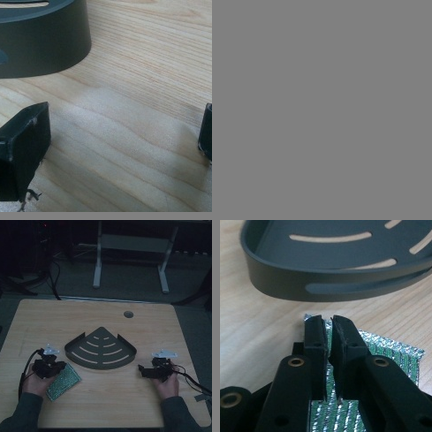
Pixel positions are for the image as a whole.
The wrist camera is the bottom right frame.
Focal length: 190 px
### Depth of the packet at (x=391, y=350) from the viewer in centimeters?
approximately 14.5 cm

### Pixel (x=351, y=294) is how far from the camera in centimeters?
approximately 16.2 cm

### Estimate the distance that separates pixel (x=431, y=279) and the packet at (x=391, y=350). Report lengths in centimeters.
approximately 9.9 cm

